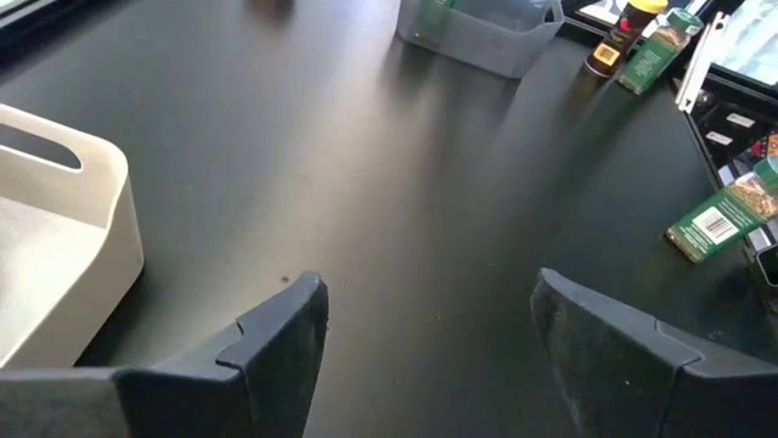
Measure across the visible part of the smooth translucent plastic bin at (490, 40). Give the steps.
Physical span ≈ 17.9 cm
Edges: (405, 39), (551, 39)
Span in pixels = 551 - 405 = 146 px
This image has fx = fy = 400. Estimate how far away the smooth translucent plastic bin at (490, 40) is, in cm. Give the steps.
Distance from the camera = focal length * physical span / span in pixels = 400 * 17.9 / 146 = 49.0 cm
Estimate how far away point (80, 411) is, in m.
0.037
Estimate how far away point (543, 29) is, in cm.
46.1
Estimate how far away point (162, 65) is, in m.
0.368
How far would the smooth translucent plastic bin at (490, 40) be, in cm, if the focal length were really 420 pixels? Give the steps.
Distance from the camera = focal length * physical span / span in pixels = 420 * 17.9 / 146 = 51.5 cm
